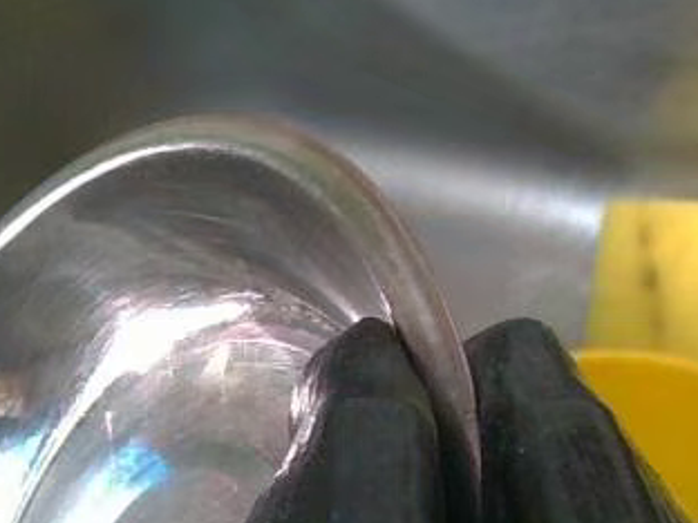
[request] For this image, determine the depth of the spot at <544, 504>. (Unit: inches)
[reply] ~2.5 in
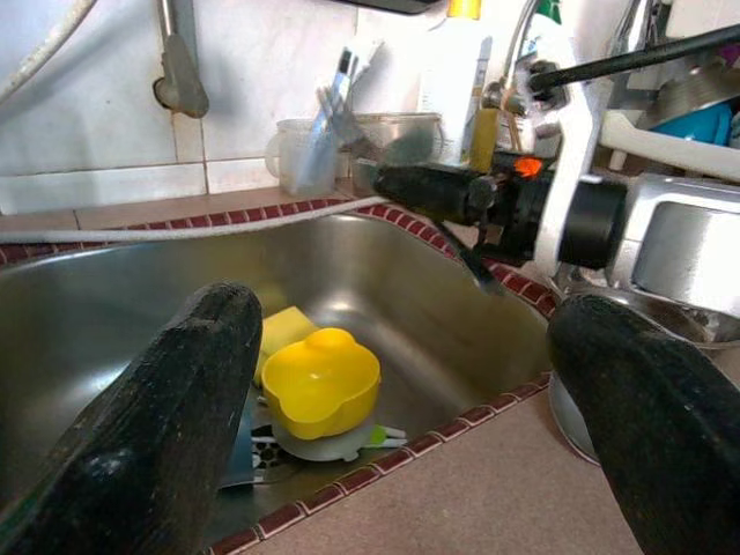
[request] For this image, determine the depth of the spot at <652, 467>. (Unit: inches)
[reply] ~2.7 in
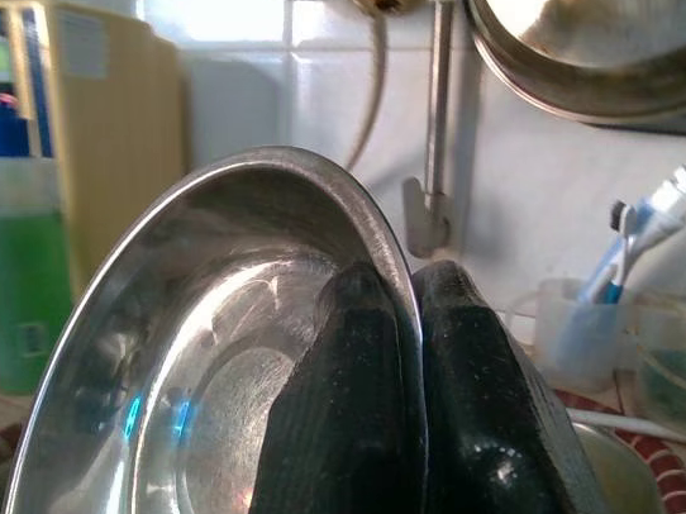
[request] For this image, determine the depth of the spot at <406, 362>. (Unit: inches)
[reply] ~3.1 in
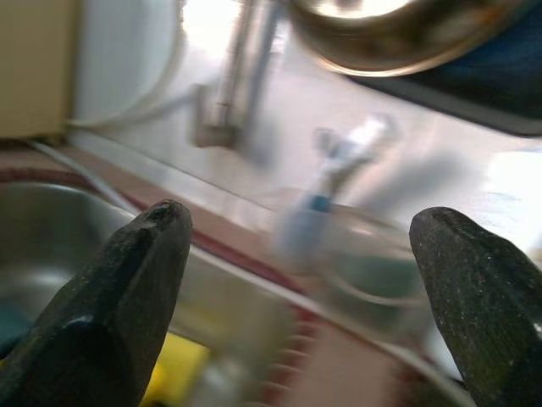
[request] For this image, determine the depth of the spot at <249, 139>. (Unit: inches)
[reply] ~17.2 in
